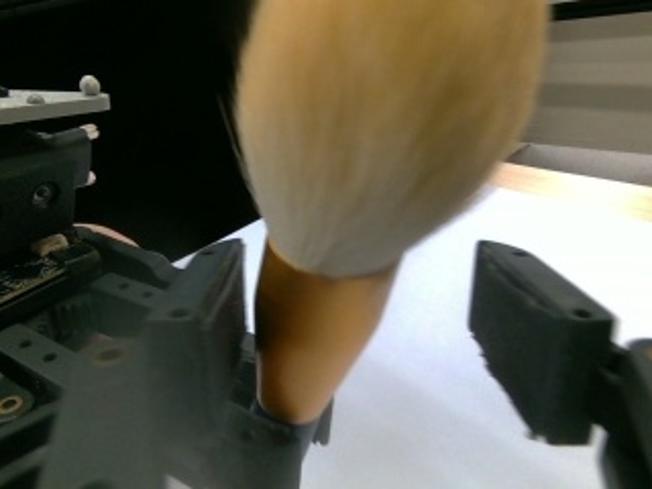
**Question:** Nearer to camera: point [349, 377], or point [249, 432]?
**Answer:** Point [249, 432].

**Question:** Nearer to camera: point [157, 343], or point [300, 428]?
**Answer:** Point [157, 343].

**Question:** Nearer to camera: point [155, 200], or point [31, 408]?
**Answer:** Point [31, 408].

